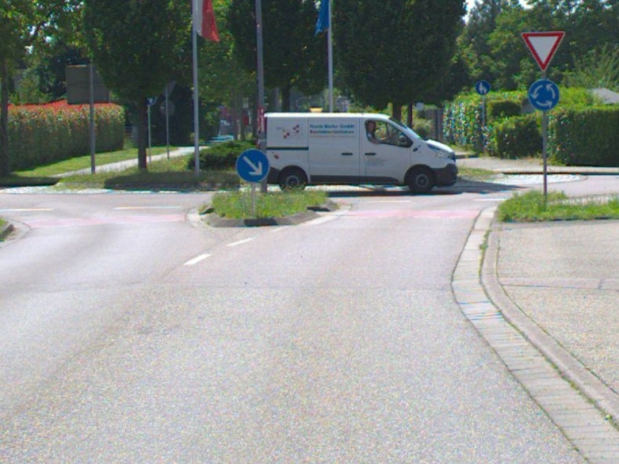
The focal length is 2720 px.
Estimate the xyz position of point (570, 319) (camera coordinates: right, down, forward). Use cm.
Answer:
(210, 70, 2185)

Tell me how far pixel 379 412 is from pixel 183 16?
58474mm

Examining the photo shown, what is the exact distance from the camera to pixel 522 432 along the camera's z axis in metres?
14.0

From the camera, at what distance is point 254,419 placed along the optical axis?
48.1 ft

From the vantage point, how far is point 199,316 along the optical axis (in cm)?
2272

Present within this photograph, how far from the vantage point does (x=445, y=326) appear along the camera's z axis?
21.6m

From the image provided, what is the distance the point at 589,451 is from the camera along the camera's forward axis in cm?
1315

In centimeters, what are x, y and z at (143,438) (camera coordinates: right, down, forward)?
(-84, 105, 1391)

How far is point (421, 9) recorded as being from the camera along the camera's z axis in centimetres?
7194

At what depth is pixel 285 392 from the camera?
16.3 m

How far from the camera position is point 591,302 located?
24143 millimetres

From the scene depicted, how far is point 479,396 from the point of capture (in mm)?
15983

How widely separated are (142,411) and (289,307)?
8.41 m

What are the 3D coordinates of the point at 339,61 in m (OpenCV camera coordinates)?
(0.88, -4.97, 79.44)
